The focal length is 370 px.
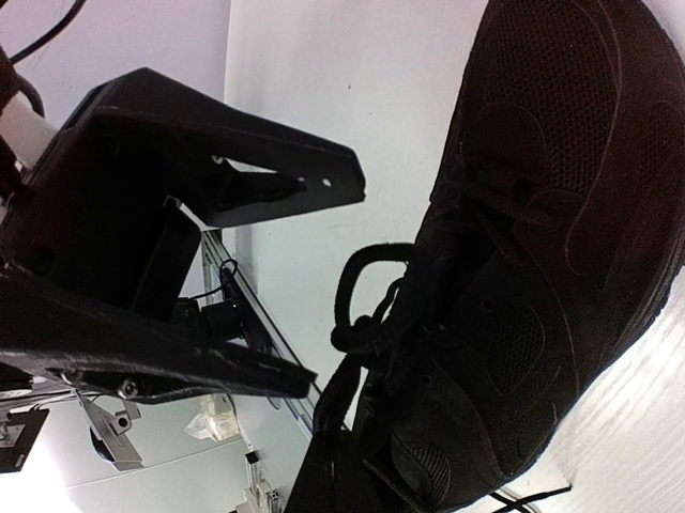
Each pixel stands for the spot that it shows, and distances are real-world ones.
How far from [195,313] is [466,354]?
0.49 metres

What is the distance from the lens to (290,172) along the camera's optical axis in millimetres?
92

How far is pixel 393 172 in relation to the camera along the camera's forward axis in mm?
245

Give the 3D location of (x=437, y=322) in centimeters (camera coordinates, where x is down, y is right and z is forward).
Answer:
(2.0, 3.2, 11.2)

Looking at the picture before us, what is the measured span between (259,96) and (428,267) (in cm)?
37.4

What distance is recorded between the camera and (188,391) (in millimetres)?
92

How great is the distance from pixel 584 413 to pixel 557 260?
11.7cm

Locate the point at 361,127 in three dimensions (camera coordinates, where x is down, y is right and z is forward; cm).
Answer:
(-9.7, 2.0, 26.4)

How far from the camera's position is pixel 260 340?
52.7 centimetres

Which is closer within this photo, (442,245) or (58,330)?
(58,330)

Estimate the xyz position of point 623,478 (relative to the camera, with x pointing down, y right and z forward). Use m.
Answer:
(0.115, 0.151, 0.127)

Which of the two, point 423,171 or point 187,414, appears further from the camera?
point 187,414

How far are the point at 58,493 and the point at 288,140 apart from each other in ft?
7.09

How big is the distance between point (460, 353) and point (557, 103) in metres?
0.08

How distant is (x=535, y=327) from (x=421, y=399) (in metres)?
0.04

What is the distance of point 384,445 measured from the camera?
0.435 feet

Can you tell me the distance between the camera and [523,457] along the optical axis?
0.13 meters

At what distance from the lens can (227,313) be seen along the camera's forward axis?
551 mm

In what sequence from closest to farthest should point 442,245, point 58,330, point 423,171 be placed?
point 58,330 → point 442,245 → point 423,171

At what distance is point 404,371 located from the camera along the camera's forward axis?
0.383 feet

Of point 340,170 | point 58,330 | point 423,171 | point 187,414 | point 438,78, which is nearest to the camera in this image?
point 58,330

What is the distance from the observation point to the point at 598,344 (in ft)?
0.33

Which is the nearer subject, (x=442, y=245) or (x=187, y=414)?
(x=442, y=245)
